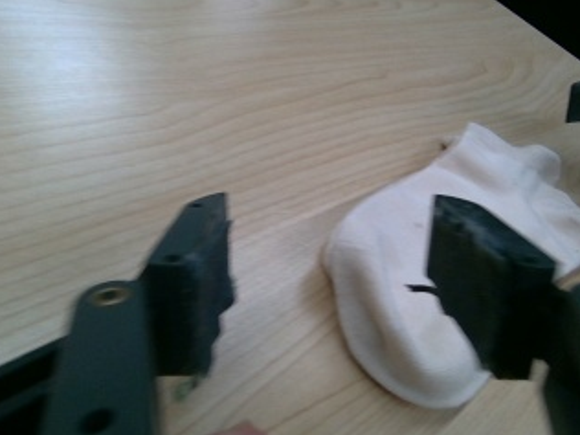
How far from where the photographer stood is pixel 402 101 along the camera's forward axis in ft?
0.834

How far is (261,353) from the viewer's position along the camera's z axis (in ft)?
0.409

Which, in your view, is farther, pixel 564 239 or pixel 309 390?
pixel 564 239

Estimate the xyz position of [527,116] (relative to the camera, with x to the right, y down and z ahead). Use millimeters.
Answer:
(184, -78, 306)

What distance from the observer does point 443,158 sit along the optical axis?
0.670 ft

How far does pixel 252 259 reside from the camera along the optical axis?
145mm

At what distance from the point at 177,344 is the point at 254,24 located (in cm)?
23.4

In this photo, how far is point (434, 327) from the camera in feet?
0.444

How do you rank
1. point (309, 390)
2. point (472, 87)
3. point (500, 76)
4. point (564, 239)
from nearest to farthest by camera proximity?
point (309, 390) < point (564, 239) < point (472, 87) < point (500, 76)

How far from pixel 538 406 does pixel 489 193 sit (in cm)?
9.8

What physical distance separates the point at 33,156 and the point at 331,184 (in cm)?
11.9

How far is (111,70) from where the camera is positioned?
0.183 m

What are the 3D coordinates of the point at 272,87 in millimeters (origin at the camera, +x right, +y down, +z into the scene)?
(-10, -71, 218)

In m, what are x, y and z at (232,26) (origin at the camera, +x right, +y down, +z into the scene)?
(-0.036, -0.117, 0.244)

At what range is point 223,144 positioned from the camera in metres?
0.177

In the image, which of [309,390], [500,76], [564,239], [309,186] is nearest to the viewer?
[309,390]

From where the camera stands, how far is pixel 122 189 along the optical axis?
5.72 inches

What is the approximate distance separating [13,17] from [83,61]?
0.134 feet

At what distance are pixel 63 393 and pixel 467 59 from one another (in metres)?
0.375

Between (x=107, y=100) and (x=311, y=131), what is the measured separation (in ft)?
0.313

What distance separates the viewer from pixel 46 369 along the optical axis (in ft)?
0.214

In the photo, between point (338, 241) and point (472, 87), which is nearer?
point (338, 241)

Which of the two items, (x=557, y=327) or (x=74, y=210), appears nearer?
(x=557, y=327)
